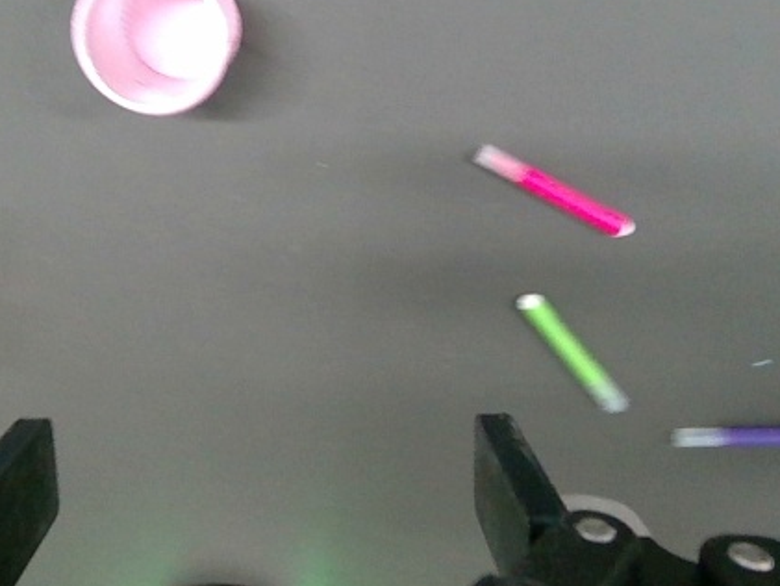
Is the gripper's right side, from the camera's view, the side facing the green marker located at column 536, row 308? yes
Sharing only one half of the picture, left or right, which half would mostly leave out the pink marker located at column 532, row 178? left
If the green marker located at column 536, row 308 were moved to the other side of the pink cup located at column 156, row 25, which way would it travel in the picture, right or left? left
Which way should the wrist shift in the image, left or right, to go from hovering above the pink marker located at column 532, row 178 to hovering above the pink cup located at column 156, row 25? left
